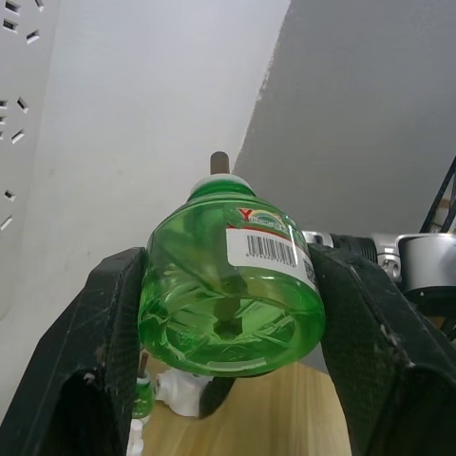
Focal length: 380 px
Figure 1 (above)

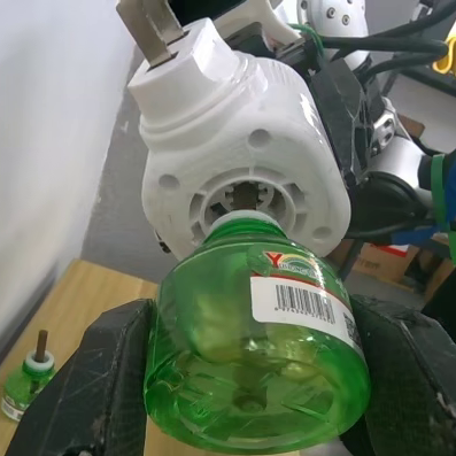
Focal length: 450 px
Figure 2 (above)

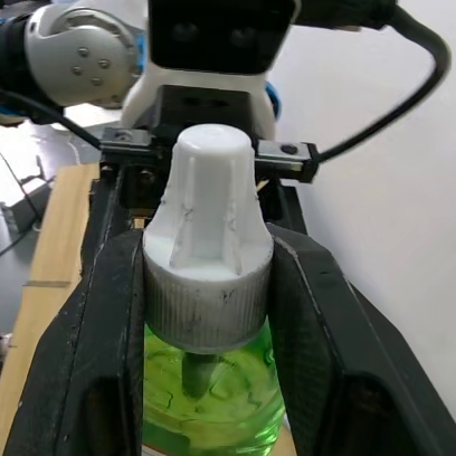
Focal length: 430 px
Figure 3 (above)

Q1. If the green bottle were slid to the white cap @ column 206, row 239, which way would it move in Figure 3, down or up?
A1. up

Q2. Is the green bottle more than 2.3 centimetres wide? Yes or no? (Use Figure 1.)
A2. yes

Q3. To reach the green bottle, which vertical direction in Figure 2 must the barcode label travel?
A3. down

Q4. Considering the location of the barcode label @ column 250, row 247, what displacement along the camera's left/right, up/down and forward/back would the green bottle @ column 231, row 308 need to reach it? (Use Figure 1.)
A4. right 0.4 centimetres, up 1.3 centimetres, forward 0.0 centimetres

